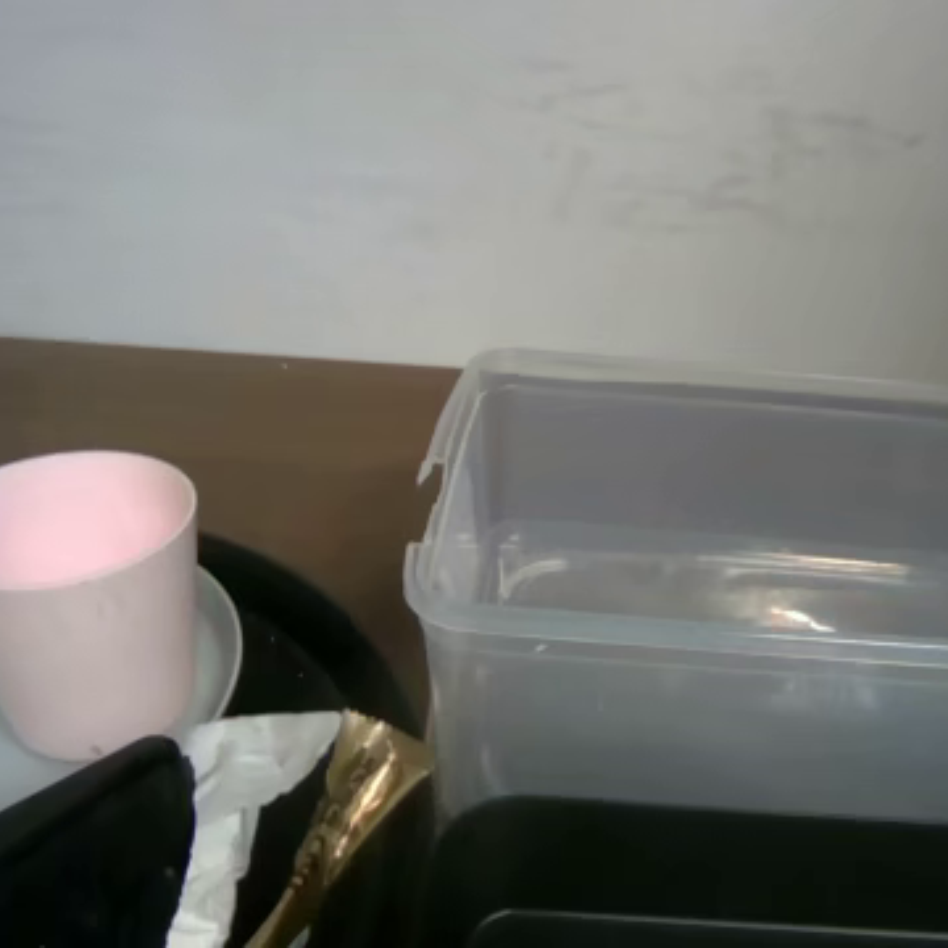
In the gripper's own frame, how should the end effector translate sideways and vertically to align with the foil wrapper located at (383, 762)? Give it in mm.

62mm left / 109mm down.

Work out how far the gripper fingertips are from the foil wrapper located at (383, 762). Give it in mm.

172mm.

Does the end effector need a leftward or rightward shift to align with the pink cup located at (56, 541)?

Left.

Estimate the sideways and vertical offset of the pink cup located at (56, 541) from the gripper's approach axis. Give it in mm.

187mm left / 72mm down.

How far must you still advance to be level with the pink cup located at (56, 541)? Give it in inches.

7.2in.

